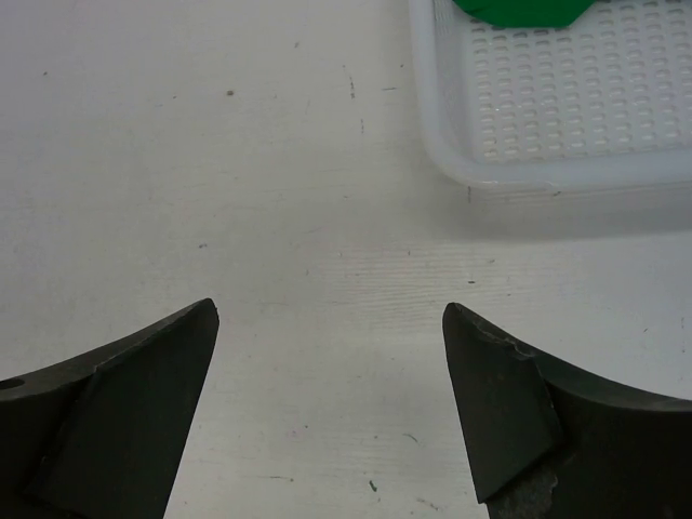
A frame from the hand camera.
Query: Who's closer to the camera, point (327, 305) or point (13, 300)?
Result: Point (327, 305), by the look of it.
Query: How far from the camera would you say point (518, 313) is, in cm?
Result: Somewhere near 30.7cm.
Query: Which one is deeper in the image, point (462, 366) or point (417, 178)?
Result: Point (417, 178) is farther.
